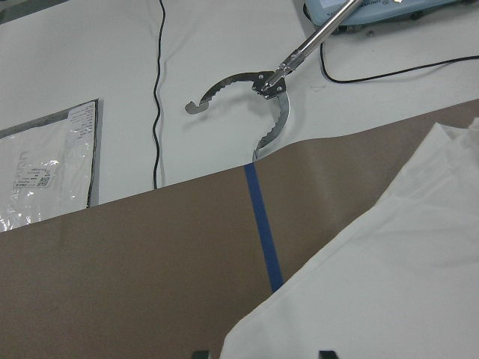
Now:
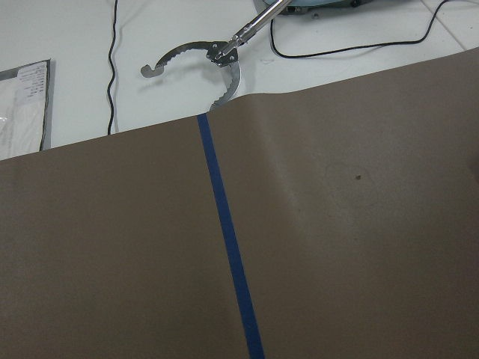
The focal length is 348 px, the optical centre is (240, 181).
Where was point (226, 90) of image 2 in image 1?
[274, 125]
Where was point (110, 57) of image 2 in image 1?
[155, 93]
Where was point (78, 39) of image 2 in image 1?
[124, 76]
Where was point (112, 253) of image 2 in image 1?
[157, 330]
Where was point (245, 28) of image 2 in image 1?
[292, 55]
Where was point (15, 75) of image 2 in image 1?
[66, 117]
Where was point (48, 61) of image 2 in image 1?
[96, 101]
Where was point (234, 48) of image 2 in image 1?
[282, 77]
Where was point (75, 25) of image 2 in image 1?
[122, 61]
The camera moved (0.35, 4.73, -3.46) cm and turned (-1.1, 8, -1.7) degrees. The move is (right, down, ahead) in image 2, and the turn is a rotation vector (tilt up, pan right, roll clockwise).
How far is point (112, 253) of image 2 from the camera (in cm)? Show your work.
Same point in image 1: (157, 330)
Lens distortion: small
Without the rotation = (157, 330) rotated by (1.1, -8, 1.7) degrees = (100, 325)
Parallax in y = 325 − 253 = 72 px
Pixels from centre = 325 − 181 = 144 px
Depth = (focal length × move down − pixels from centre × move ahead) / parallax = (348 × 4.73 − 144 × (-3.46)) / 72 = (1646.04 − (-498.24)) / 72 = 2144.28 / 72 = 29.8 cm
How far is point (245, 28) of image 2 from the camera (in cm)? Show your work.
Same point in image 1: (292, 55)
Lens distortion: small
Without the rotation = (292, 55) rotated by (1.1, -8, 1.7) degrees = (247, 50)
Parallax in y = 50 − 28 = 22 px
Pixels from centre = 50 − 181 = -131 px
Depth = (focal length × move down − pixels from centre × move ahead) / parallax = (348 × 4.73 − (-131) × (-3.46)) / 22 = (1646.04 − 453.26) / 22 = 1192.78 / 22 = 54.2 cm
